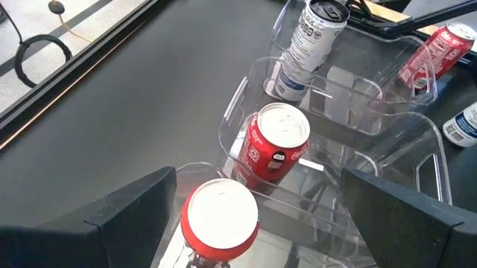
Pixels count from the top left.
If I flick the silver can @ (325, 14) sideways toward whichever left-or-right border of the image is closest, does it go right or left? Right.
If the gripper ignored the item closer to the image's top edge, which of the red coca-cola can @ (276, 141) or the silver can @ (325, 14) would it pick? The red coca-cola can.
